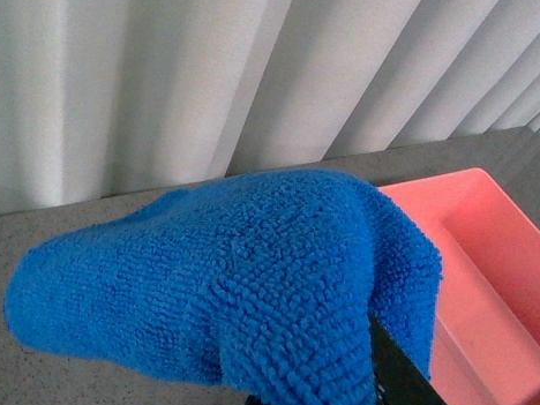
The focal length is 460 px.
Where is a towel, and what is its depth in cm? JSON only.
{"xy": [244, 282], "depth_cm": 7.8}
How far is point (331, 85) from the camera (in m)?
0.557
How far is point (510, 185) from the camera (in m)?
0.853
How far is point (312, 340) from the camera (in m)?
0.068
